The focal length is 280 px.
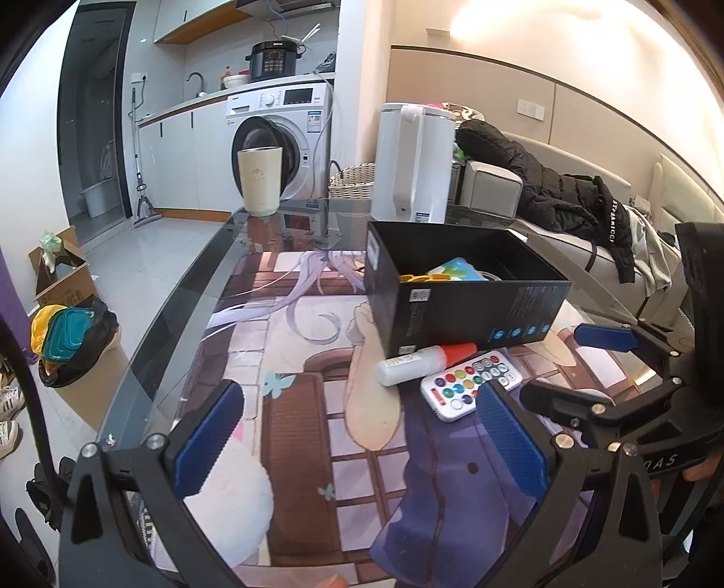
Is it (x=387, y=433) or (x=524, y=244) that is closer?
(x=387, y=433)

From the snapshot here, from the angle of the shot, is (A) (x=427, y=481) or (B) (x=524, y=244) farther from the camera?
(B) (x=524, y=244)

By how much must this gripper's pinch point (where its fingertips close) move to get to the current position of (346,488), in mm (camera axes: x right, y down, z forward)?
(-8, 72, 2)

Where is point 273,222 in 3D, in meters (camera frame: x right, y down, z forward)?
(-0.154, -0.140, 0.463)

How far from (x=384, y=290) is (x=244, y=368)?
12.5cm

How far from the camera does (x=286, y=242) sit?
393 millimetres

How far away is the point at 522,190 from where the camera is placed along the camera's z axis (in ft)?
2.66

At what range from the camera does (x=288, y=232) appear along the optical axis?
0.43 meters

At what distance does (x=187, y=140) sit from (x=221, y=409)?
2028mm

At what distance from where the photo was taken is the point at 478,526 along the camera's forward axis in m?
0.11

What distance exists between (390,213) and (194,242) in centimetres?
145.7

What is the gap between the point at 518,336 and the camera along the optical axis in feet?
0.76

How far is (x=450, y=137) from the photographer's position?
0.40 meters

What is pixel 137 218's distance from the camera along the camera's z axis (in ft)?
5.51

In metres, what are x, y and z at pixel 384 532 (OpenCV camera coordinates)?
(0.013, 0.124, 0.110)

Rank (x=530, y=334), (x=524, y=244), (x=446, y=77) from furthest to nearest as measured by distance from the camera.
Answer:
(x=446, y=77), (x=524, y=244), (x=530, y=334)

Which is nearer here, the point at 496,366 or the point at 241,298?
the point at 496,366

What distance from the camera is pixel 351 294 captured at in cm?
29.1

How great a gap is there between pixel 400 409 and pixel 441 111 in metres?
0.43

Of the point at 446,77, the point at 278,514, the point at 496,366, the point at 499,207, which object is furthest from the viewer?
the point at 446,77

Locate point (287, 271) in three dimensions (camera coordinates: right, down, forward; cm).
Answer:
(-8.7, -3.5, 32.1)

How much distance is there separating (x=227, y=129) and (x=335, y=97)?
2.250 feet

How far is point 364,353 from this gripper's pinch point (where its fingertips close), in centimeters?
9.2

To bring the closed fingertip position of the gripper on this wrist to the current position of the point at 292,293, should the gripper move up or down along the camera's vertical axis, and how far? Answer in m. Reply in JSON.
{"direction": "up", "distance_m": 0.042}

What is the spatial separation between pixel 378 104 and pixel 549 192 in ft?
3.27

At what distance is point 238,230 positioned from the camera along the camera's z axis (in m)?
0.43

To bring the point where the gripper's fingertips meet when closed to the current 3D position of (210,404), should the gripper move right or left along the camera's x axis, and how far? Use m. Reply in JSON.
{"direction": "left", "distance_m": 0.054}
